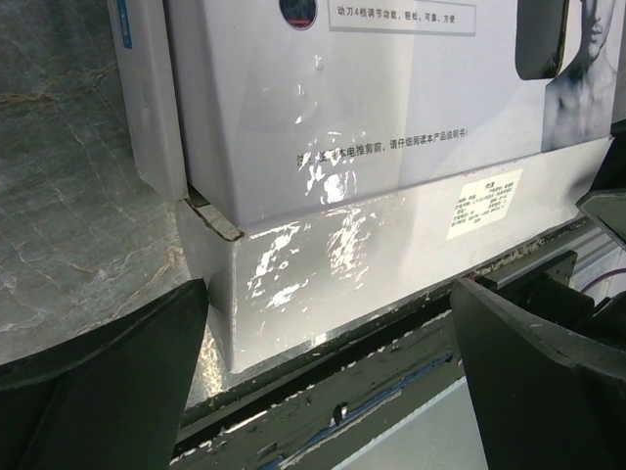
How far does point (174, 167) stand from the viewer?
14.6cm

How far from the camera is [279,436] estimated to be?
0.332m

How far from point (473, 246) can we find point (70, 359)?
185 mm

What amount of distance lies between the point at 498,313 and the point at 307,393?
255 millimetres

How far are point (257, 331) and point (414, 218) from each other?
0.077m

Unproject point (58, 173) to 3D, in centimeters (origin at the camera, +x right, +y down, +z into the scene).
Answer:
(-10.7, -2.6, 18.2)

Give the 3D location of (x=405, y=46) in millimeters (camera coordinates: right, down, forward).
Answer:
(31, -64, 142)

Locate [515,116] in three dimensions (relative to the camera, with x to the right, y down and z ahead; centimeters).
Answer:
(9.4, -5.5, 19.0)

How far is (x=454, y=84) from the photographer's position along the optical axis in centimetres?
16.2

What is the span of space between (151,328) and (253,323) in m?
0.049

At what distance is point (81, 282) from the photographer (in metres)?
0.204

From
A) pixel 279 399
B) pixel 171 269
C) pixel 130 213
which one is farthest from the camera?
pixel 279 399

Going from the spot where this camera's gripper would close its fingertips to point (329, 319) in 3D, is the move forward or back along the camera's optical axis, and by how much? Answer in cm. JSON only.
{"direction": "forward", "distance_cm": 2.4}

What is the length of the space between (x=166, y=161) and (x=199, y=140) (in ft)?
0.062

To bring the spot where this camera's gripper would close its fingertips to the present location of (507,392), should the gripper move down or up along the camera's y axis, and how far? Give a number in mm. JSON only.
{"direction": "down", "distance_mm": 19}

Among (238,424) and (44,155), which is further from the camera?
(238,424)

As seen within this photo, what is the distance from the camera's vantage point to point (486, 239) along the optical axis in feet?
0.716

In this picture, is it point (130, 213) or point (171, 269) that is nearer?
point (130, 213)

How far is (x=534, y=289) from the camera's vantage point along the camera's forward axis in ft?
1.589

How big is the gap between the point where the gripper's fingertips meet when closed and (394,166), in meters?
0.051

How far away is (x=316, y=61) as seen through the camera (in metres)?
0.127

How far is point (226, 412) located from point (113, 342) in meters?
0.233

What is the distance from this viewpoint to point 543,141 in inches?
8.32

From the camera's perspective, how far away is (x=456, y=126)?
0.552 feet

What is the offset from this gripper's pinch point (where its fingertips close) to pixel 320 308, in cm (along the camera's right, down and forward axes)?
(-0.3, 1.0, 1.7)

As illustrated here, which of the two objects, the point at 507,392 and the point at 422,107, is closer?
the point at 507,392

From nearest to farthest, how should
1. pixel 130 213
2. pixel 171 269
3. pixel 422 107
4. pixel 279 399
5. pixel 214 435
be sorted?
1. pixel 422 107
2. pixel 130 213
3. pixel 171 269
4. pixel 214 435
5. pixel 279 399
